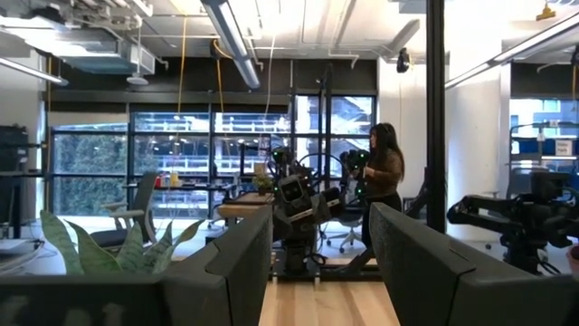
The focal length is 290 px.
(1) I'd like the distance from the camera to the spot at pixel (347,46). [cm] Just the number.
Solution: 453.6
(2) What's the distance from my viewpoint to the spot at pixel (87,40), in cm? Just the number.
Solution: 382.2
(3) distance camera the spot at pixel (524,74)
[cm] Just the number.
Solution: 436.6
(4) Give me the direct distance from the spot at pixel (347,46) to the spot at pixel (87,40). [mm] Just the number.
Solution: 3641
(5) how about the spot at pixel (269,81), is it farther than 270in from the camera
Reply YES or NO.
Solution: NO
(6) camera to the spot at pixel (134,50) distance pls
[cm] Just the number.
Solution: 419.5
